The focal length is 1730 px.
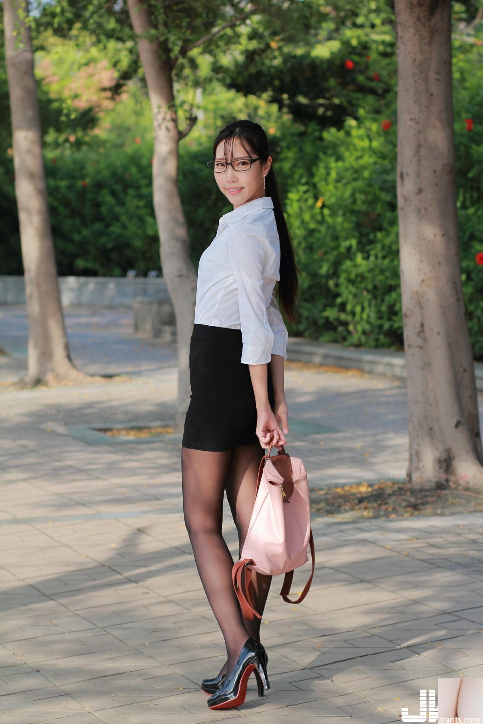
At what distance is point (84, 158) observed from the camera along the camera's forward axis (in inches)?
1901

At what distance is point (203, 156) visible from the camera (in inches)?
1451

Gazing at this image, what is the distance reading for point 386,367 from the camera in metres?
23.2

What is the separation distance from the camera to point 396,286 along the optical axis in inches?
943

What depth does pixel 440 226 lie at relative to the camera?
1124cm

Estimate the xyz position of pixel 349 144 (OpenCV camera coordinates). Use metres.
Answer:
(1.70, -3.41, 27.03)

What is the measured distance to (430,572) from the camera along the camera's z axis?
8.75 metres

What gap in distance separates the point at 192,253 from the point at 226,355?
96.9 ft

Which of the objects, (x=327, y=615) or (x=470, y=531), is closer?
(x=327, y=615)

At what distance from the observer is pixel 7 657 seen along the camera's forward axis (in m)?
6.93

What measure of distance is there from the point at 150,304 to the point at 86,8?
1410 cm

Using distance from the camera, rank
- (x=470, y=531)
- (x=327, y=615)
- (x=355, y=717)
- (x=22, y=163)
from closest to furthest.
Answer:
1. (x=355, y=717)
2. (x=327, y=615)
3. (x=470, y=531)
4. (x=22, y=163)

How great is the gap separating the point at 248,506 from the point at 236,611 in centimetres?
39

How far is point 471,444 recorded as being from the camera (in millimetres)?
11459

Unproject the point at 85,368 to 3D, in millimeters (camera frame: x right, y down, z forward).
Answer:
(-2218, 90, 24506)

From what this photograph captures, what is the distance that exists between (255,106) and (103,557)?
2960 centimetres

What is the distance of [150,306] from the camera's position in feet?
106

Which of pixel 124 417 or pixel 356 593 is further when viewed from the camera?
pixel 124 417

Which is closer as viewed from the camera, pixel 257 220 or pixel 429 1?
pixel 257 220

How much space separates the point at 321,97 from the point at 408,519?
825 inches

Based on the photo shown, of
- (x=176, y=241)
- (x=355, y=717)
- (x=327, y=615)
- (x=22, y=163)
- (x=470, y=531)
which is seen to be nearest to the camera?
(x=355, y=717)

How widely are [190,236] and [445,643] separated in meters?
29.0

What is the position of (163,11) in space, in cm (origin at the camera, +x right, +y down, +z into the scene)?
(-74, -333, 1638)
